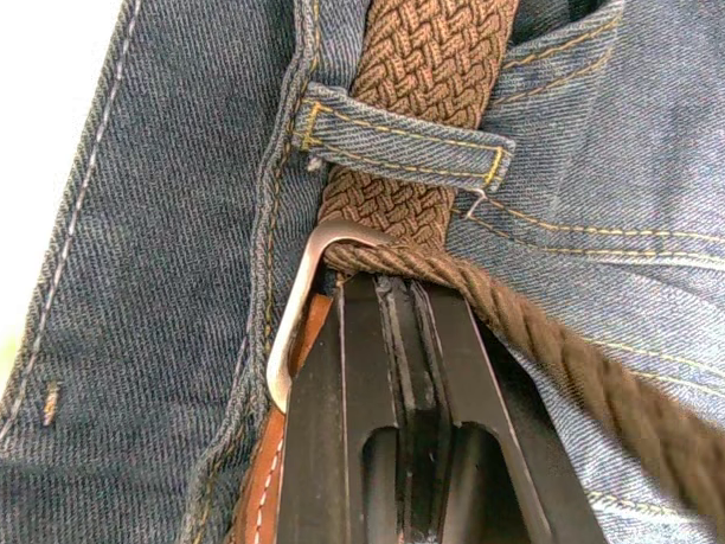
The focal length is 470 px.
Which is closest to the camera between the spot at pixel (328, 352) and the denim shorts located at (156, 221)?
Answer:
the spot at pixel (328, 352)
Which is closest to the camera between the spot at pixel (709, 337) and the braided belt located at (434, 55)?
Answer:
the braided belt located at (434, 55)
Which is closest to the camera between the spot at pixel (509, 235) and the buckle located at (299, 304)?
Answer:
the buckle located at (299, 304)
